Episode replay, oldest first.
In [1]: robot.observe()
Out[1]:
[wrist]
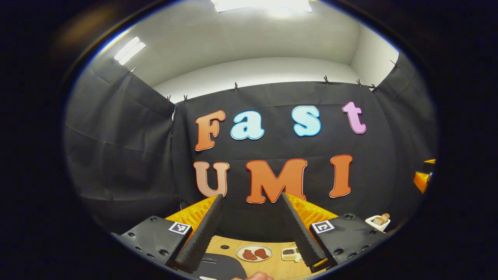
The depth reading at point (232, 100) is 39.2 inches.
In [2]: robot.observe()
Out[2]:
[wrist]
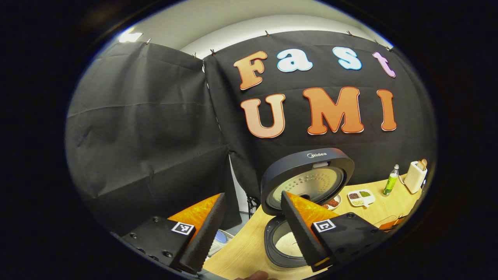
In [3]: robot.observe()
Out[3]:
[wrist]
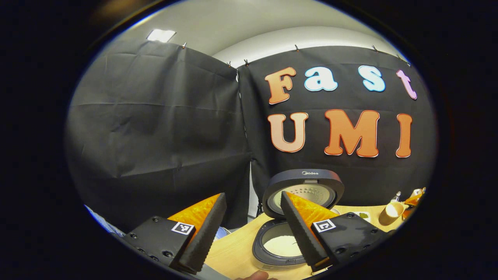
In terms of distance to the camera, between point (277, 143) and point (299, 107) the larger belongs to point (277, 143).
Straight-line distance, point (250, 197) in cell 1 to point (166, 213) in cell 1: 29.3 inches.
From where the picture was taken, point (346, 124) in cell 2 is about 22.2 inches away.
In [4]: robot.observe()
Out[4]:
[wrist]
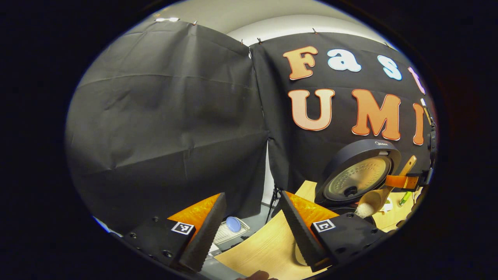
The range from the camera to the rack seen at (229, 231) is 36.1 inches.
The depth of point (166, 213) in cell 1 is 26.8 inches.
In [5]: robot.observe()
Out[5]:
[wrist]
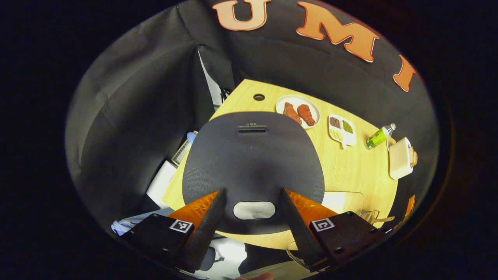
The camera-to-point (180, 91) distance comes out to 28.5 inches.
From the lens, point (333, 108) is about 22.1 inches away.
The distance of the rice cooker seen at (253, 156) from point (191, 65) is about 35.5 inches.
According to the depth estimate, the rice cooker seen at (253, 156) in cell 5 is 7.2 inches from the camera.
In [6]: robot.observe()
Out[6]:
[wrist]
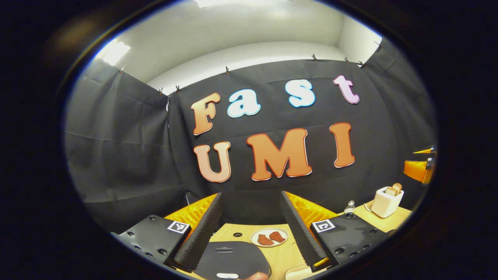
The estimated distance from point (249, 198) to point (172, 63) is 95.7 inches.
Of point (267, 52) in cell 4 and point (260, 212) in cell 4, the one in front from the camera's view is point (267, 52) in cell 4.
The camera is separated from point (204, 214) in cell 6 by 3.4 inches.
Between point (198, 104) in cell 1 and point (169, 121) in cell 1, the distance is 14.5 inches.
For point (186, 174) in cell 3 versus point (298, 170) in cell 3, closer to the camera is point (298, 170) in cell 3.
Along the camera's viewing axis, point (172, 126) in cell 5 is 32.6 inches out.
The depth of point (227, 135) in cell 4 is 27.9 inches.
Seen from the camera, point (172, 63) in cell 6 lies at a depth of 55.6 inches.
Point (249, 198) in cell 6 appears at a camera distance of 29.5 inches.
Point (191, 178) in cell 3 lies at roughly 26.2 inches from the camera.
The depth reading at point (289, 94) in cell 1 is 33.1 inches.
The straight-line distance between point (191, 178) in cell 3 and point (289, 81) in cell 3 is 41.2 inches.
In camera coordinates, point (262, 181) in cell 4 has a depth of 45.4 inches.
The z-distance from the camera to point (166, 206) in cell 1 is 28.1 inches.
